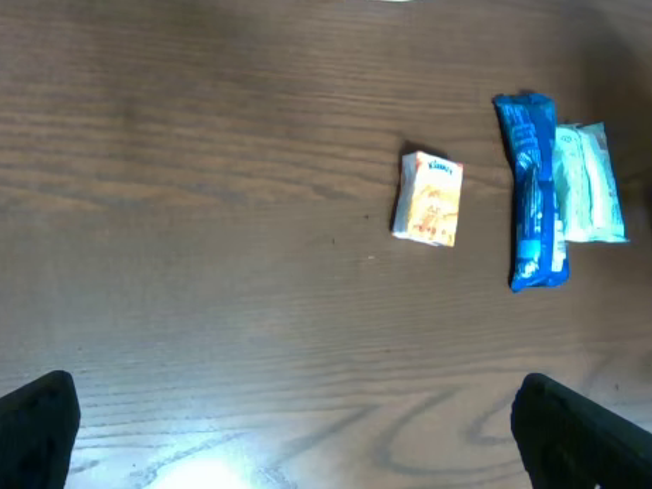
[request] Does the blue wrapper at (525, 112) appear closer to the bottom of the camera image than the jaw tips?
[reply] No.
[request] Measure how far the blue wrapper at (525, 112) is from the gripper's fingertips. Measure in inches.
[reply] I'd put it at 17.5 in.
